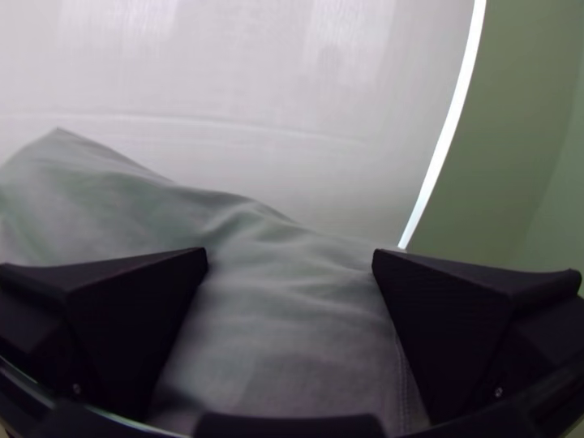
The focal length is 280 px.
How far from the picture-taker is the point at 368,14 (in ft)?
0.873

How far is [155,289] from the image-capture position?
0.071m

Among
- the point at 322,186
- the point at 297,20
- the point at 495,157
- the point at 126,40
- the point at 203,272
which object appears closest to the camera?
the point at 203,272

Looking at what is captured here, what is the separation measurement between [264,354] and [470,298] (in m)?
0.058

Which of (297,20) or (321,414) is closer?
(321,414)

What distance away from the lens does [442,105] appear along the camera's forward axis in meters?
0.381

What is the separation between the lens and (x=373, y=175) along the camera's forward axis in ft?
1.320

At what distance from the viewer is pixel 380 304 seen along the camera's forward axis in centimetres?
9.6

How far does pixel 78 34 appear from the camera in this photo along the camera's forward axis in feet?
0.593

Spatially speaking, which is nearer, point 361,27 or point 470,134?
point 361,27

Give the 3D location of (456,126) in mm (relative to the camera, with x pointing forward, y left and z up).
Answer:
(397, -282, 151)

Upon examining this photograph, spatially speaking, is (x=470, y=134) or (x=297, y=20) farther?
(x=470, y=134)

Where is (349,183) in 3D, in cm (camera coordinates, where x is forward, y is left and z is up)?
(39.4, -8.2, 5.0)

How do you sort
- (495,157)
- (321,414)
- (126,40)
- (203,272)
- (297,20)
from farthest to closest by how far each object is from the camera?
1. (495,157)
2. (297,20)
3. (126,40)
4. (203,272)
5. (321,414)

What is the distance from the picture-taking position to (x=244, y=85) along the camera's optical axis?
0.277 metres

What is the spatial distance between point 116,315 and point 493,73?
22.14 inches

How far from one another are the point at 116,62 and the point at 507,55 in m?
0.601

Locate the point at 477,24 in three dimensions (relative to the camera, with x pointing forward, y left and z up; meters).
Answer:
(0.305, -0.319, 0.316)

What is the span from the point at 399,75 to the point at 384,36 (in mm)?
61

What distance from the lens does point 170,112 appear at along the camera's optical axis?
0.869ft

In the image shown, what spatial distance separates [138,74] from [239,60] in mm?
112

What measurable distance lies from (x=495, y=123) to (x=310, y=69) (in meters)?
0.383

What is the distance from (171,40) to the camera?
22.1cm
